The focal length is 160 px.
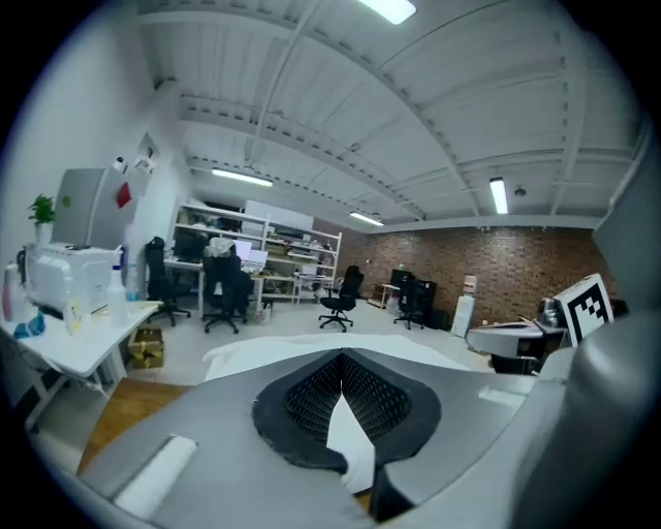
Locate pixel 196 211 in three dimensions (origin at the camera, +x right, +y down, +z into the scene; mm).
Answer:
(-2918, -1201, 2558)

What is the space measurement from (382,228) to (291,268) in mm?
3201

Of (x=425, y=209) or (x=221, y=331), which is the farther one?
(x=425, y=209)

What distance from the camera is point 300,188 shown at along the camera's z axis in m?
3.56

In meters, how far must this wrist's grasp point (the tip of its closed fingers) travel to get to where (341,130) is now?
2.45

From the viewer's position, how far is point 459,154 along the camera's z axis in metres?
1.52

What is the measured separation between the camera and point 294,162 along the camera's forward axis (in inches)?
101.03

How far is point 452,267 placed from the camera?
315.7 cm

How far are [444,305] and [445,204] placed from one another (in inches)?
93.82

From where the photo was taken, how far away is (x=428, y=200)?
10.198 feet

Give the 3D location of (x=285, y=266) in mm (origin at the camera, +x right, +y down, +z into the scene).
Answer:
(-1230, -42, 3820)

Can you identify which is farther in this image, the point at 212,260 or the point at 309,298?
the point at 309,298

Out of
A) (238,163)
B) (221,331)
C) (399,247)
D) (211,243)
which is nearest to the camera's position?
(211,243)

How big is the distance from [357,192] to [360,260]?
2814 mm

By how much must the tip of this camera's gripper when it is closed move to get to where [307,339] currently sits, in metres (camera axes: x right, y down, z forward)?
(-0.092, 0.169, 0.344)

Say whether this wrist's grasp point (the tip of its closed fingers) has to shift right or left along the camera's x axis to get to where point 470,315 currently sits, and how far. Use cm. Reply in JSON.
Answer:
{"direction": "right", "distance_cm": 274.8}

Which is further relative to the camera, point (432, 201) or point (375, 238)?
point (375, 238)

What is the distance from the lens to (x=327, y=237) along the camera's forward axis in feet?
13.72

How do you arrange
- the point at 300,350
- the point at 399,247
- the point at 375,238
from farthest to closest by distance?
the point at 375,238 → the point at 399,247 → the point at 300,350

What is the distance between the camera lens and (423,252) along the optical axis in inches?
150.46

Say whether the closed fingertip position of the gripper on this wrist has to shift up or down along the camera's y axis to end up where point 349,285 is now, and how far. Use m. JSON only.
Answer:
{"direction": "down", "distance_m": 0.271}

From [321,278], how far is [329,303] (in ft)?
3.57

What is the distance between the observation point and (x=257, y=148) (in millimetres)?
2139

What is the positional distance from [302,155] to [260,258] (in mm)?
1893

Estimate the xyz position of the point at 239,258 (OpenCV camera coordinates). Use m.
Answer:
(-1.199, -0.113, 1.780)

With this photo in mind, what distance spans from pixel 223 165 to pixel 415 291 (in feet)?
15.92

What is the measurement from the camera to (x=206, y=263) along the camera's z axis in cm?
156.9
